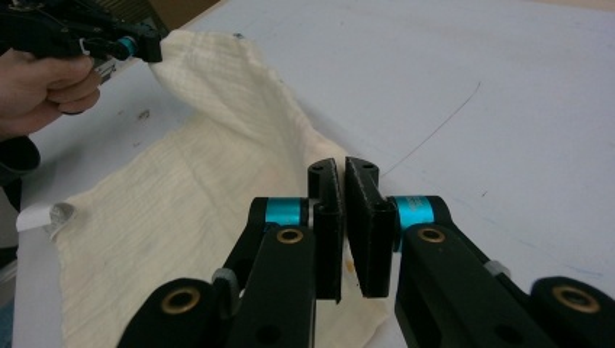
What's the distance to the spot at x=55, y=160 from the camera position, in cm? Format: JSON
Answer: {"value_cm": 39.4}
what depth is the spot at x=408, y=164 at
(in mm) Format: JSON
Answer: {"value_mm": 216}
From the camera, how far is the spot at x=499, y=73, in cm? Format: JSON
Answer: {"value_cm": 23.8}
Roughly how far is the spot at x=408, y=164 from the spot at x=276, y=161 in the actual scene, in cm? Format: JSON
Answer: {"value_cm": 10.4}
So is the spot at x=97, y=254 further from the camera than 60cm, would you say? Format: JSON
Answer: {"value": false}
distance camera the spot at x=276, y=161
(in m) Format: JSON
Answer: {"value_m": 0.258}
